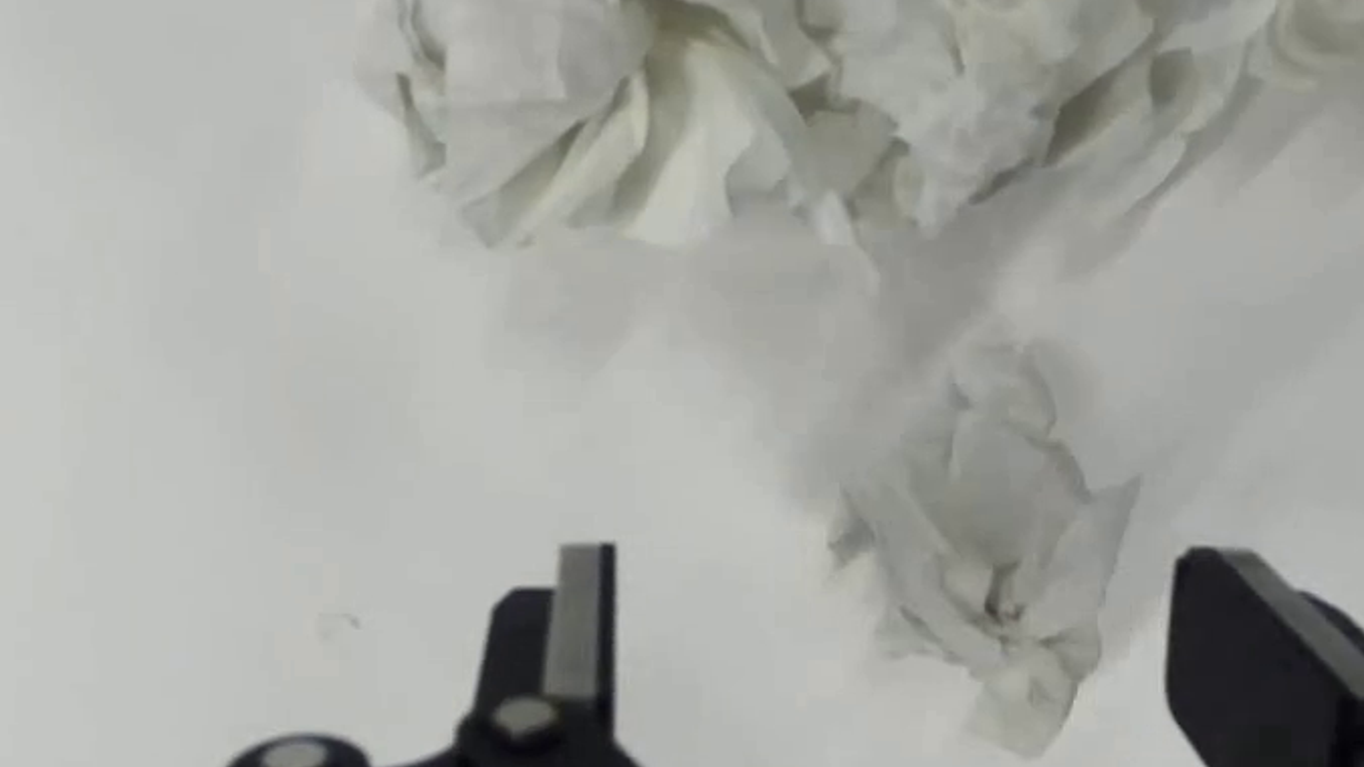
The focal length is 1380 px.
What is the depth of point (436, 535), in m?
0.220
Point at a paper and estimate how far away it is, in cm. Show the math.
Location: (588, 59)
Edges: (364, 53), (820, 53)
Size in the image = 820 − 364 = 456 px
Physical size ≈ 5.5 cm
Depth = focal length × physical size / size in the image = 1380 × 5.5 / 456 = 16.6 cm
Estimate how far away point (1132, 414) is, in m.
0.218
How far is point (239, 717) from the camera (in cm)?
23.4
